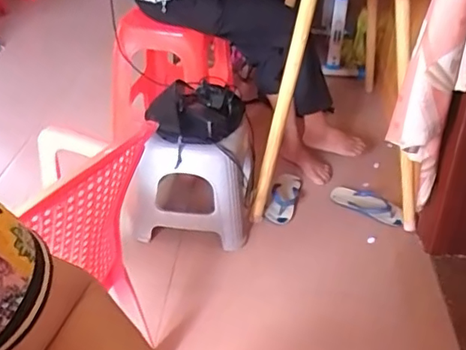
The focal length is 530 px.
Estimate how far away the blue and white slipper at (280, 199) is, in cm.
168.1
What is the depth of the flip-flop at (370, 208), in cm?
167.7
